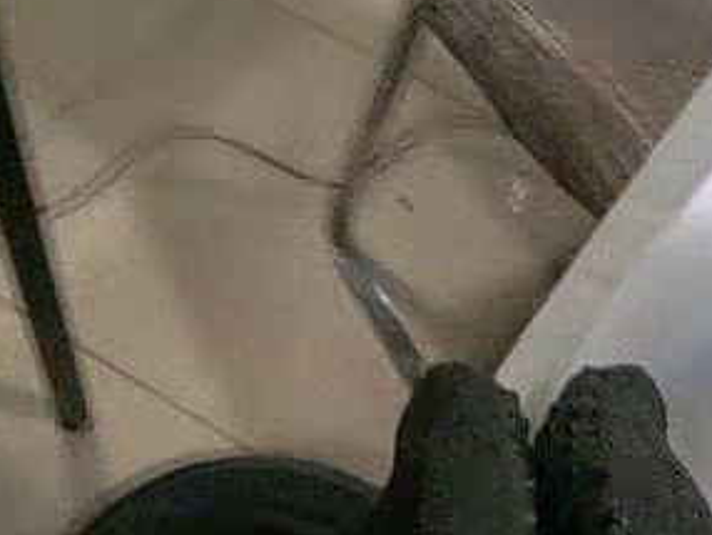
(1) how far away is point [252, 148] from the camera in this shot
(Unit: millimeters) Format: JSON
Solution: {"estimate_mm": 1120}
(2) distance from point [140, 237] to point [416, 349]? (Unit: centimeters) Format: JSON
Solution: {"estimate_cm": 29.6}
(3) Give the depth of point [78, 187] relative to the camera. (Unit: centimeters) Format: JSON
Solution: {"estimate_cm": 105.9}
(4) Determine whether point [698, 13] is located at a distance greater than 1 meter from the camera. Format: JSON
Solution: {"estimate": false}
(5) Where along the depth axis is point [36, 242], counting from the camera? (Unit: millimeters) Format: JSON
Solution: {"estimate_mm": 714}
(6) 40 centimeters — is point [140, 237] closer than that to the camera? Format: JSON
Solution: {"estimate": false}
